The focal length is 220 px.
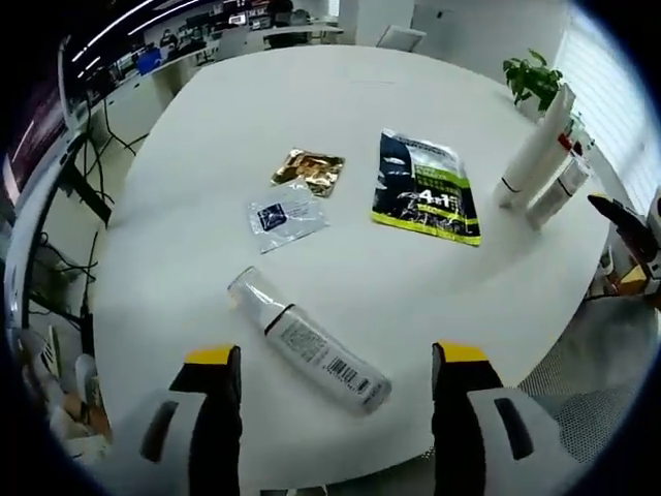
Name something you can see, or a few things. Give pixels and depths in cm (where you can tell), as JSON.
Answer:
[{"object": "dark green sachet", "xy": [426, 188], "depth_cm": 21.8}, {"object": "gold packet", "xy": [308, 168], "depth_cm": 22.5}, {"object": "white table", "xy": [258, 114], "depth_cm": 28.8}, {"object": "potted plant", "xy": [532, 74]}, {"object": "printed label", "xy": [310, 341], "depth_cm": 12.0}, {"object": "clear packet", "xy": [284, 217]}]

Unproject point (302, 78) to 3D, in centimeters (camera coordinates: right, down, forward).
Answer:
(-7.6, -38.2, 37.9)

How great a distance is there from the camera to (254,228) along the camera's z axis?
0.616ft

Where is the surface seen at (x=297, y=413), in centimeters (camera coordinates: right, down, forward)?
(-2.7, 11.7, 12.0)

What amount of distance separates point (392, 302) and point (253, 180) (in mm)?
184

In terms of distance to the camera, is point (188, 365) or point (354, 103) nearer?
point (188, 365)

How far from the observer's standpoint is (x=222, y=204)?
0.200 meters

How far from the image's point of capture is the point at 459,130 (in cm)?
30.4

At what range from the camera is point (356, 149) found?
0.247 m

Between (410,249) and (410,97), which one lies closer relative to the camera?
(410,249)

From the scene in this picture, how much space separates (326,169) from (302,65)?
0.477 meters

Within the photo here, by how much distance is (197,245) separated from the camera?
0.580 feet

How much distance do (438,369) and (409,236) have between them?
13.0cm

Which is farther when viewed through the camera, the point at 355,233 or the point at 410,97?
the point at 410,97

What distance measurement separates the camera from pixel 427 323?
155mm

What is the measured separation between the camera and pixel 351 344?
0.147 meters

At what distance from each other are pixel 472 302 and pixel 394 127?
0.257 metres

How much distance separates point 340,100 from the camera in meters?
0.316
